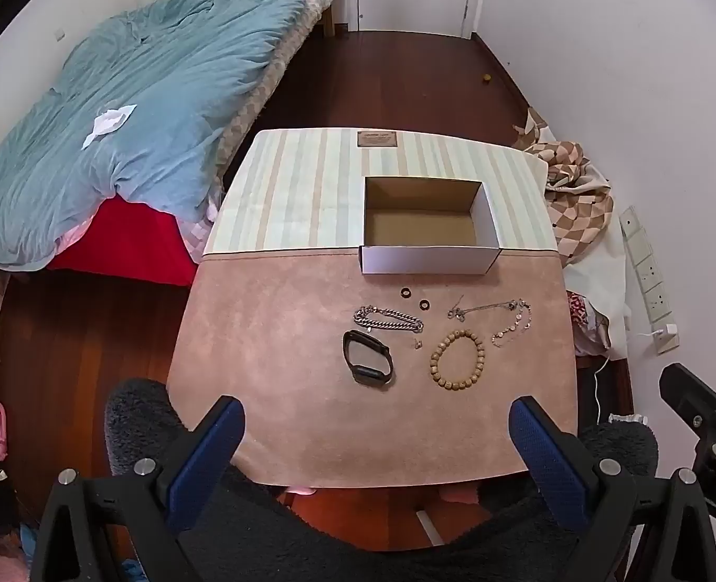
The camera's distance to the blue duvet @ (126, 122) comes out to 41.3 cm.
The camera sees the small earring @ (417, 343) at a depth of 39.4 cm.
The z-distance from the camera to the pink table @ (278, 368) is 39.0 cm.
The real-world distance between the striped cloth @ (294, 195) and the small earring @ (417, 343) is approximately 31.1 cm.
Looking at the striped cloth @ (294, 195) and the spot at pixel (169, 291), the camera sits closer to the striped cloth @ (294, 195).
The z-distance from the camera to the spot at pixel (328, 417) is 36.2 cm.
